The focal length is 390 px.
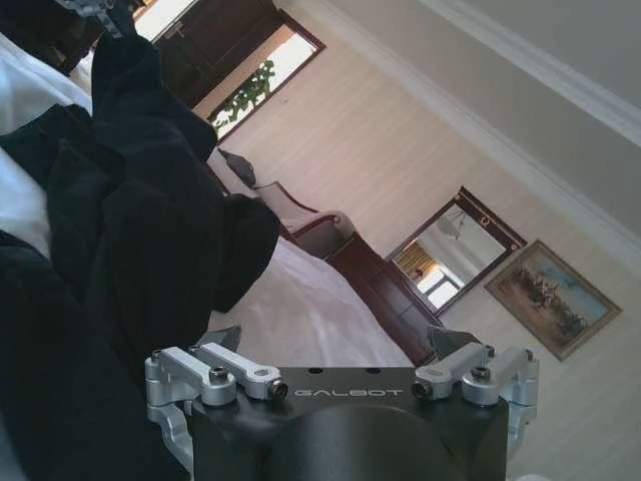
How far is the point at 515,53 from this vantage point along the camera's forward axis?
269.9 centimetres

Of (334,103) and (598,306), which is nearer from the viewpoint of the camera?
(598,306)

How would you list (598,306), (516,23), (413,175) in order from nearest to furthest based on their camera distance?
(516,23)
(598,306)
(413,175)

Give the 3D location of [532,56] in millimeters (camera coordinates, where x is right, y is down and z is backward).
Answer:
(1471, -1271, -2647)

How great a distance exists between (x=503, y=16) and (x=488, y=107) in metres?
0.848

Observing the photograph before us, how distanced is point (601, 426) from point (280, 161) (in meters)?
3.548

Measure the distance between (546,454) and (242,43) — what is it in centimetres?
501.8

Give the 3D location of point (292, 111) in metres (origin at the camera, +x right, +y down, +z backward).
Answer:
(-0.252, -1.441, -4.292)

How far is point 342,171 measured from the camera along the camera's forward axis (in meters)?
3.950

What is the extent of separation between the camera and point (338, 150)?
4023 mm

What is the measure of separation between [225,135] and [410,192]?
218.5cm

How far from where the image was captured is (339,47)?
4.331 meters

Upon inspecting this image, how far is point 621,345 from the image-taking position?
2908 mm

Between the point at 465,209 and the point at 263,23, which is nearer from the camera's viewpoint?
the point at 465,209

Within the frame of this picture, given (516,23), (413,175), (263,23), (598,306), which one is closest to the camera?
(516,23)

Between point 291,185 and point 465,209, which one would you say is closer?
point 465,209

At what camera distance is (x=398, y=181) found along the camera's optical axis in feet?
12.338

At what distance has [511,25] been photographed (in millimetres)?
2650

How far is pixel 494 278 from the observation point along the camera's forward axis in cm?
328.1

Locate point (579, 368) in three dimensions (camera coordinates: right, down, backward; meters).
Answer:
(1.995, 0.947, -2.949)

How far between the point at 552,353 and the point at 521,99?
1960 mm

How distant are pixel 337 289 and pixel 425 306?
6.369ft

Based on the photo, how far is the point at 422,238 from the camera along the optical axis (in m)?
3.511
